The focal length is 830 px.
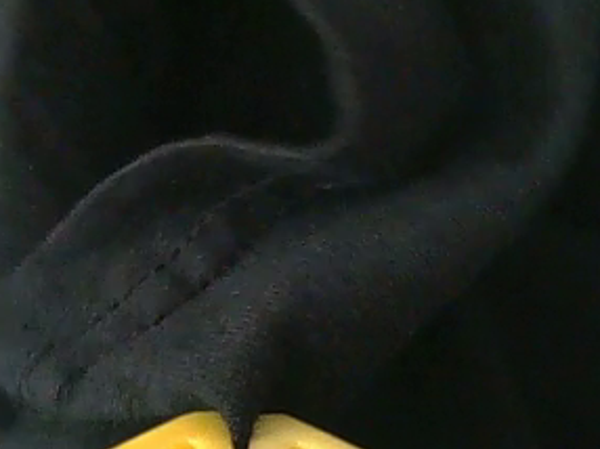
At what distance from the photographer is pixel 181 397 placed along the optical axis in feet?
0.31

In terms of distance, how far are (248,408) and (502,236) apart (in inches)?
1.78

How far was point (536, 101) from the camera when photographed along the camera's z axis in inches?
4.93

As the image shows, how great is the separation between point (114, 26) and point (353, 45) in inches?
1.84

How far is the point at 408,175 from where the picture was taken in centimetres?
11.7

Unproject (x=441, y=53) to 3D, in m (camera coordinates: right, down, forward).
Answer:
(0.021, -0.026, 0.124)

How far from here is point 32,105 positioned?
12.9 cm

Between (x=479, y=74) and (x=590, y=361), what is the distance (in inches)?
2.81

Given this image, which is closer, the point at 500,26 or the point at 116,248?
the point at 116,248

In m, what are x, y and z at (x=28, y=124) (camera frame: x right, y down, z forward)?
(-0.044, -0.016, 0.128)

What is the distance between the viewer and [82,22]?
133 millimetres

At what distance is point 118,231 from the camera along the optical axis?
11.0 cm

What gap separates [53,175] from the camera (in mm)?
129

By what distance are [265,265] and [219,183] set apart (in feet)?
0.04

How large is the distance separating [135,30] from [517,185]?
0.07m

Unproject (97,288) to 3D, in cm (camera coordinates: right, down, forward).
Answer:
(-2.7, 0.8, 10.9)

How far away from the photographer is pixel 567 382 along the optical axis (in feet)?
0.56

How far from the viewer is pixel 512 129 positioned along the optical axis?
0.12 m

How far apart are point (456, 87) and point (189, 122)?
0.163ft
